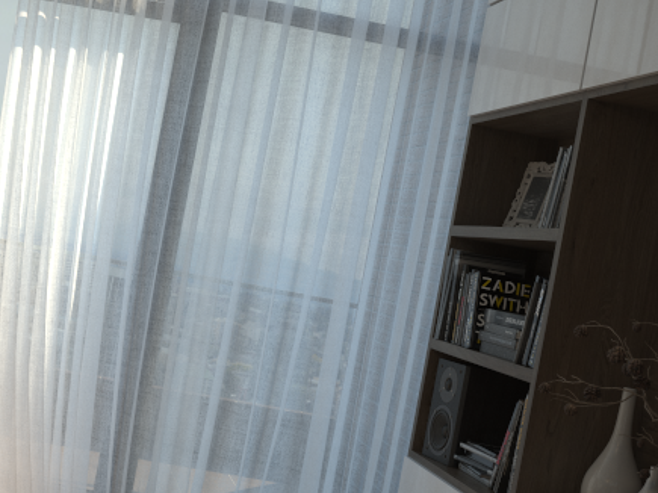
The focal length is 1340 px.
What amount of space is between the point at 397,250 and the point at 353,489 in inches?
36.2

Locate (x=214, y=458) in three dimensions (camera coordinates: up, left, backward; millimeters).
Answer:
(-780, 423, -4921)

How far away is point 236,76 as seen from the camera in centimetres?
491

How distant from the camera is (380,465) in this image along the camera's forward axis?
202 inches

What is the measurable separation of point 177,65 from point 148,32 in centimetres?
20

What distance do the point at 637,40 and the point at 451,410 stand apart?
5.05 feet

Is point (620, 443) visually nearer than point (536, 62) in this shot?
Yes

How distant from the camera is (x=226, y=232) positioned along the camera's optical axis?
192 inches

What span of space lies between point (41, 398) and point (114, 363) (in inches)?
12.9

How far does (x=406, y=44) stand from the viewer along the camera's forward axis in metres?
5.02

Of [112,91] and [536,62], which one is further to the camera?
[112,91]

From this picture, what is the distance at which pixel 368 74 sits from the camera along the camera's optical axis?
5024 mm

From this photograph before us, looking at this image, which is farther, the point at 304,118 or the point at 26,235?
the point at 304,118

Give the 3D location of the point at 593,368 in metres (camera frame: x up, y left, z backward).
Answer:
(-0.33, -0.71, -3.75)

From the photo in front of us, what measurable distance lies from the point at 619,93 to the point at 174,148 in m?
1.82

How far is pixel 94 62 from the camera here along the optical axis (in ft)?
15.5

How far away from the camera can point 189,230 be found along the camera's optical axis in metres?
4.85

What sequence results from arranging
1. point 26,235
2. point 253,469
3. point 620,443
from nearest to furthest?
point 620,443, point 26,235, point 253,469

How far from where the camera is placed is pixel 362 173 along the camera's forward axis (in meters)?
4.96

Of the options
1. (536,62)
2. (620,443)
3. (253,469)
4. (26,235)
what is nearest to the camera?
(620,443)

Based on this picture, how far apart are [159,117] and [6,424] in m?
1.27

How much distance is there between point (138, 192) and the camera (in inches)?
188

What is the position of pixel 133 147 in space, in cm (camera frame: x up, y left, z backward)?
(36, 71, -481)
